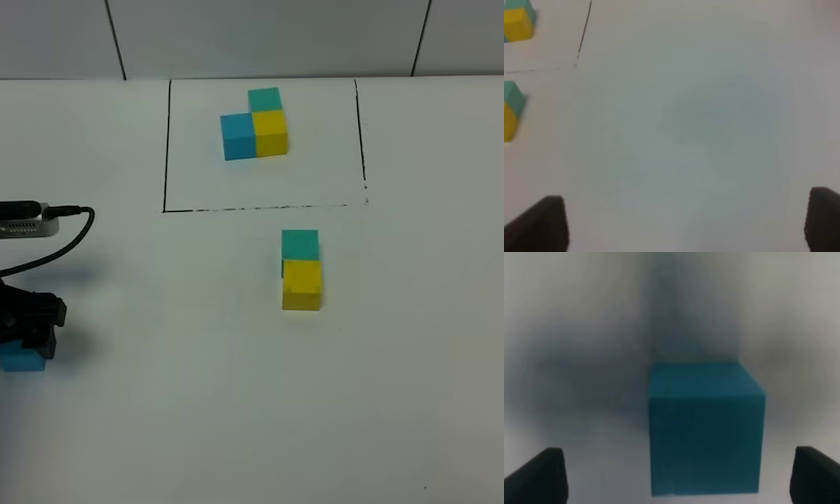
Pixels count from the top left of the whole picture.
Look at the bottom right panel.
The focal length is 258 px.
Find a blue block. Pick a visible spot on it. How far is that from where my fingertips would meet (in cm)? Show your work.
Where the fingertips would meet: at (687, 459), depth ≈ 10.2 cm
Blue block: at (706, 431), depth ≈ 11.6 cm
Ahead = object depth - fingertip depth = 11.6 - 10.2 = 1.4 cm
Right of the fingertips ≈ 0.9 cm
Down from the fingertips ≈ -0.8 cm
Straight-line distance = √(ahead² + right² + down²) = √(1.4² + 0.9² + (-0.8)²) = 1.8 cm
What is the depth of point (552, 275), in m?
0.13
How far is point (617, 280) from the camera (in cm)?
13.2
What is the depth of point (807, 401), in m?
0.16
